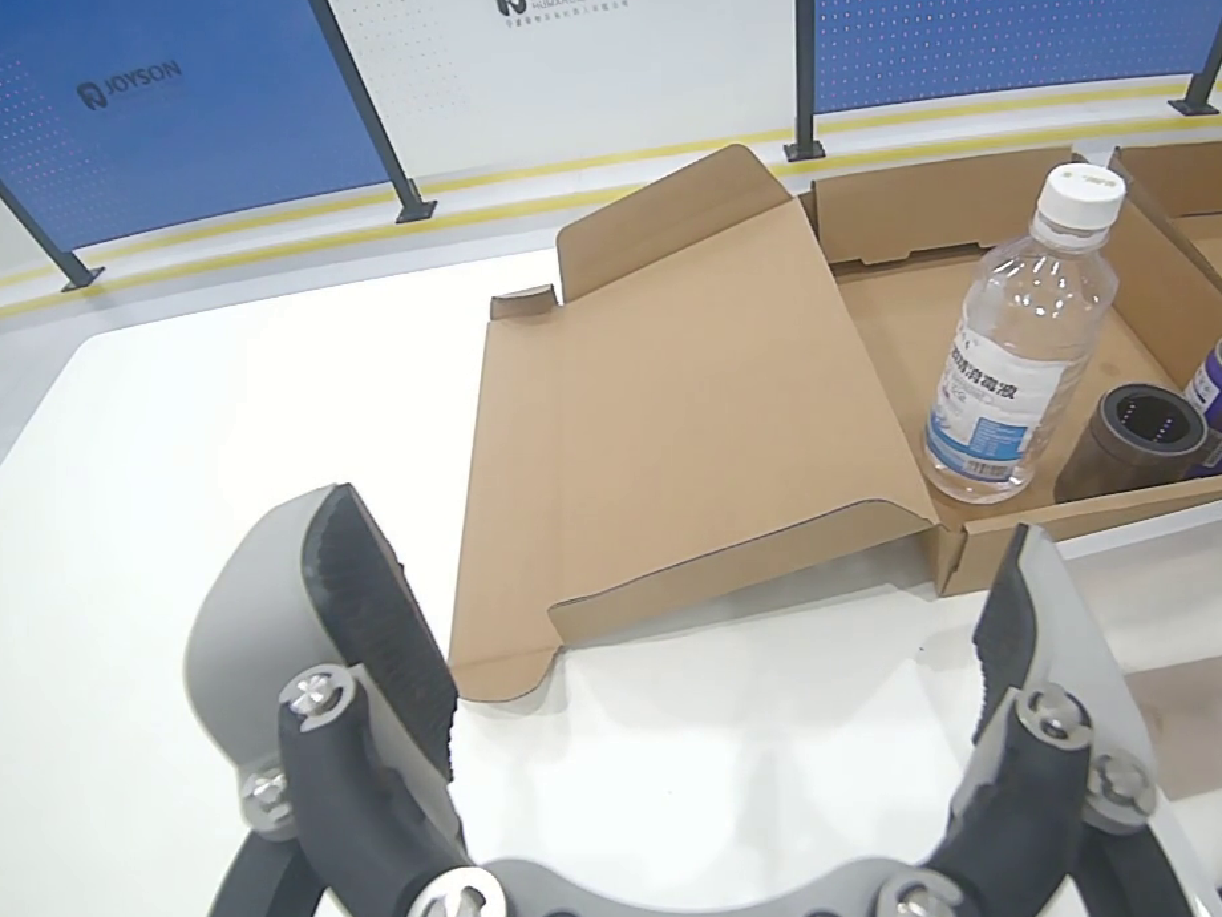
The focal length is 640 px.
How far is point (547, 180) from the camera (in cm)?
234.4
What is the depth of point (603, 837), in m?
0.29
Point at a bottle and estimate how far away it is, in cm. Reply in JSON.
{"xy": [1038, 303], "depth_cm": 27.4}
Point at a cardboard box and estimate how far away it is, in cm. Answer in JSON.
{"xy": [712, 420], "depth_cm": 38.6}
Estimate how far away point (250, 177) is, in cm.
226.0
